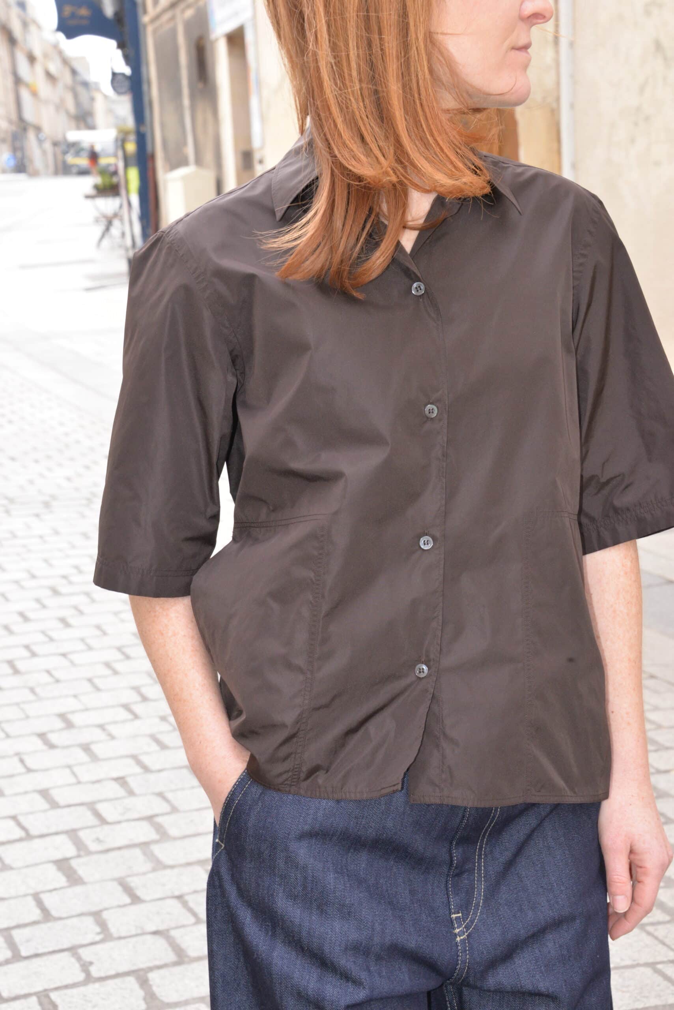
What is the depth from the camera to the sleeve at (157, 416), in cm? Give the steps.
Edges: (168, 233), (123, 591)
Actual size parallel to the image plane: about 31.0 cm
Size in the image = sqrt((168 - 123)^2 + (591 - 233)^2) = 361 px
Focal length: about 2190 px
Distance = focal length * actual size / size in the image = 2190 * 31.0 / 361 = 188.1 cm
